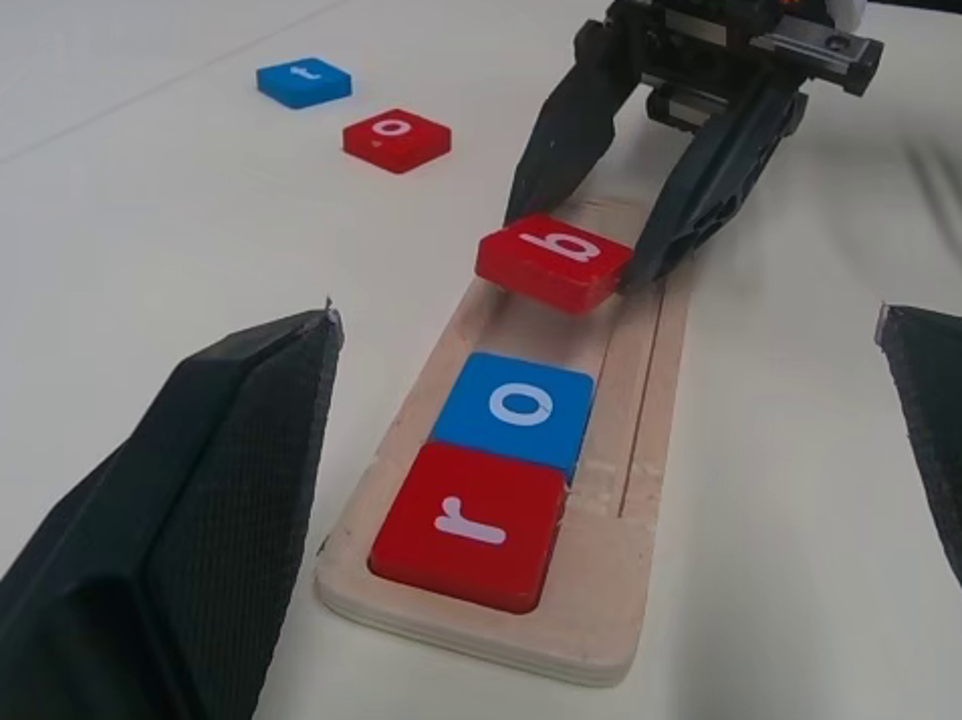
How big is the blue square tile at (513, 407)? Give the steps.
Actual size ≈ 3.1 cm
Endpoints: (453, 390), (585, 428)
Size in pixels = sqrt((585 - 453)^2 + (428 - 390)^2) = 137 px
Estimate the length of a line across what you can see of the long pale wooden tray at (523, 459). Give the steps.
Actual size ≈ 6.0 cm
Endpoints: (383, 439), (662, 480)
Size in pixels = sqrt((662 - 383)^2 + (480 - 439)^2) = 282 px
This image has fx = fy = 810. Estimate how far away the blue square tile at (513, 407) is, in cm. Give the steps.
Distance = focal length * actual size / size in pixels = 810 * 3.1 / 137 = 18.3 cm
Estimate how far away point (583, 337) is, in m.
0.209
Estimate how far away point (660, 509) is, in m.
0.170
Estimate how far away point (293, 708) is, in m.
0.129
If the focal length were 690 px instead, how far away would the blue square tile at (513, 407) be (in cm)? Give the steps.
Distance = focal length * actual size / size in pixels = 690 * 3.1 / 137 = 15.6 cm
